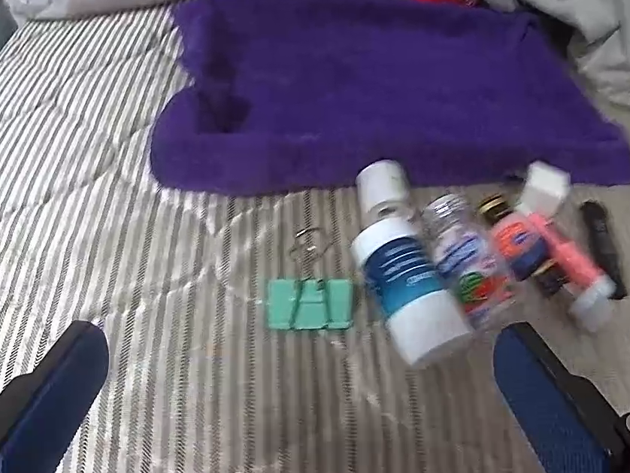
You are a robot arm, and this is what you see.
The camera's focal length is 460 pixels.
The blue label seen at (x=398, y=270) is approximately 3.2 cm in width.
